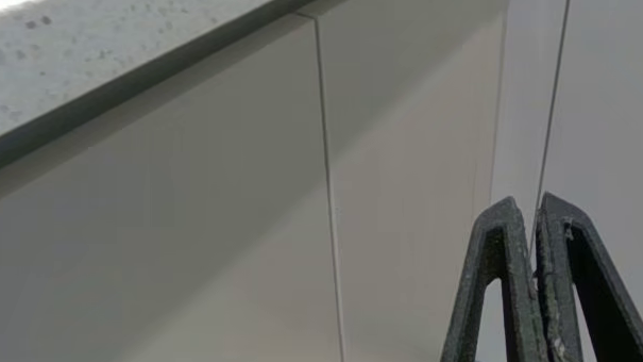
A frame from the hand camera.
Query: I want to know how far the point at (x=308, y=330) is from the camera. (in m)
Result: 0.541
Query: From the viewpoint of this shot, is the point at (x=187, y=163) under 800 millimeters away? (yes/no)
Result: yes
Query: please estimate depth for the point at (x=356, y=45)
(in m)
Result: 0.485
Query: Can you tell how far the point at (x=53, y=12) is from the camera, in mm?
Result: 248
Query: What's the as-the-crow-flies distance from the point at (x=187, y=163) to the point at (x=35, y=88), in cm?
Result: 12.9
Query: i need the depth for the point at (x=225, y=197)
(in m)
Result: 0.409
